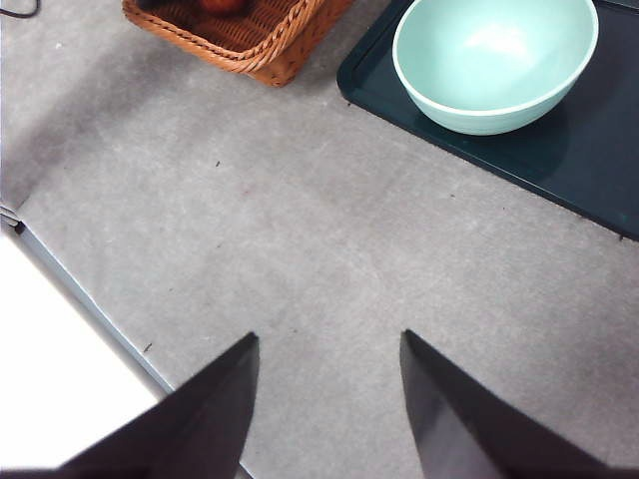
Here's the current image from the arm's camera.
Question: So in this frame, is the black tray at (600, 170) off to the left or the right of the gripper?
Answer: Right

Question: Along the image's horizontal axis, which side of the teal bowl at (494, 59) do the jaws fall on?
Answer: Left

Question: In the image, is the black tray at (600, 170) down or up with respect to the teal bowl at (494, 59)?
Answer: Down

